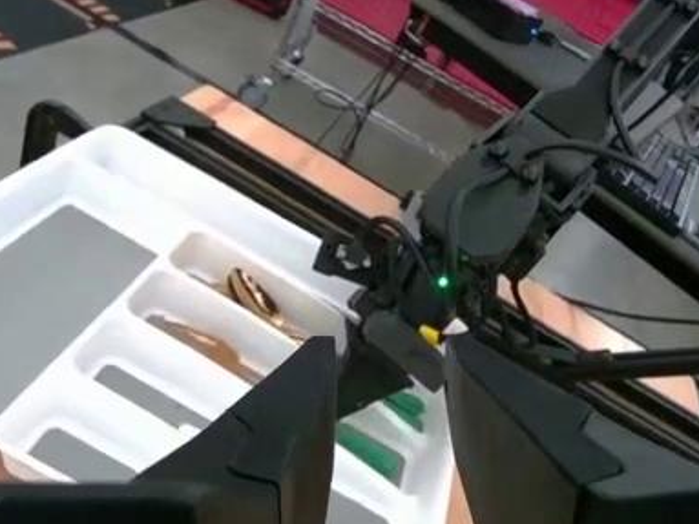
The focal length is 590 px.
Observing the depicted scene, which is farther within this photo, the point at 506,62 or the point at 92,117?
the point at 92,117

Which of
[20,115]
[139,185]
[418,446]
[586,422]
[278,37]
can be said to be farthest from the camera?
[278,37]

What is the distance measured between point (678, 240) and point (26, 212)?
2.947 feet

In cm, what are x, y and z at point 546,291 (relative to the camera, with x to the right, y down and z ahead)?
(25.1, 3.7, 75.7)

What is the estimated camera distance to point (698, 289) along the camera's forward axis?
935mm

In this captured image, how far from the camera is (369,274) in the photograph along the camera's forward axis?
0.411 m

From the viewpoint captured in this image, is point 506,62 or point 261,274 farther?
point 506,62

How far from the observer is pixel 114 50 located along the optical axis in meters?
2.342

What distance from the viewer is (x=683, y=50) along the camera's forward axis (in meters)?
0.452

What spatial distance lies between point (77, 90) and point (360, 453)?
6.578 feet

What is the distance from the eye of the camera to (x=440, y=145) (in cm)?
272.8

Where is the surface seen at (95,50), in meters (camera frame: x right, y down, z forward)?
(-0.989, -0.824, 2.279)

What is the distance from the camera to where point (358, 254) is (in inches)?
16.09

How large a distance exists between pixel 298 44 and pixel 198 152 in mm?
2154

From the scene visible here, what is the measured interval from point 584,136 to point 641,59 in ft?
0.258

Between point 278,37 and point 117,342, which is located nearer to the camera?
point 117,342

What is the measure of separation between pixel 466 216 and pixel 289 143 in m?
0.427

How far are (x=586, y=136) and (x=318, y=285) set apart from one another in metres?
0.258

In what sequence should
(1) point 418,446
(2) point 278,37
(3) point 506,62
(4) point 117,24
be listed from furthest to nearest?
(2) point 278,37 → (4) point 117,24 → (3) point 506,62 → (1) point 418,446

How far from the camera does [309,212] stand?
63.7cm

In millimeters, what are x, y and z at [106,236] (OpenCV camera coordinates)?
(-204, -22, 495)

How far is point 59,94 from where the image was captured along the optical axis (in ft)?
6.533

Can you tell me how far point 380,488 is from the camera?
424 mm
